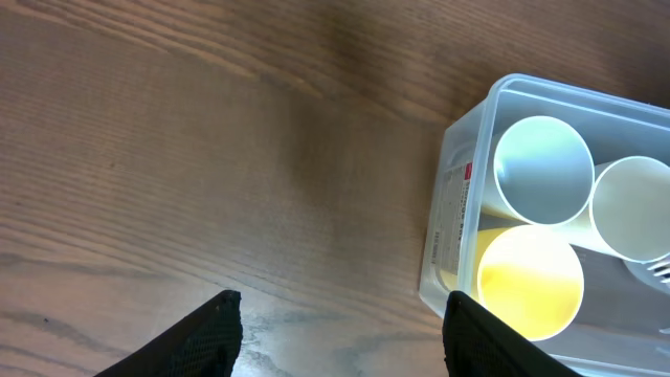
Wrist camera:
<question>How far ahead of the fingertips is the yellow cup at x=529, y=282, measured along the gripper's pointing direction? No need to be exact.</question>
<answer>Around 12 centimeters.</answer>
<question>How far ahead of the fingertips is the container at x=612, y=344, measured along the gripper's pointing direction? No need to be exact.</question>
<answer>Around 15 centimeters.</answer>
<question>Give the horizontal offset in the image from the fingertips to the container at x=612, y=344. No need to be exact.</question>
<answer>26 centimeters to the right.</answer>
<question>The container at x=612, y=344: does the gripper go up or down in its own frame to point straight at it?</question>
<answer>Down.</answer>
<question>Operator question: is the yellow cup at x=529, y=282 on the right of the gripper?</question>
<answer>Yes.</answer>
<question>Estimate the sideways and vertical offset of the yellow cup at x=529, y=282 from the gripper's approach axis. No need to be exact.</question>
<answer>14 centimeters to the right / 9 centimeters down.</answer>
